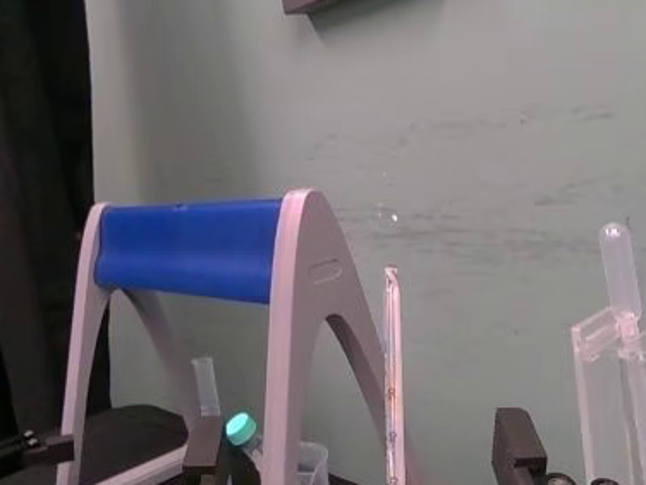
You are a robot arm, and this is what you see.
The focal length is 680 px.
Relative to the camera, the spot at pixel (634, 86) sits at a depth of 0.621 metres.
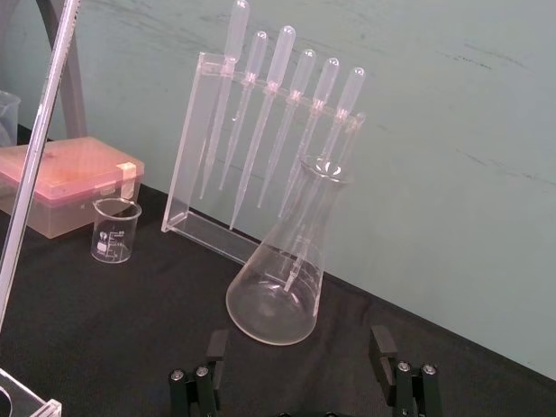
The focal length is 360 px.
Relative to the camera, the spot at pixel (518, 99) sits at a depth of 0.523 metres.
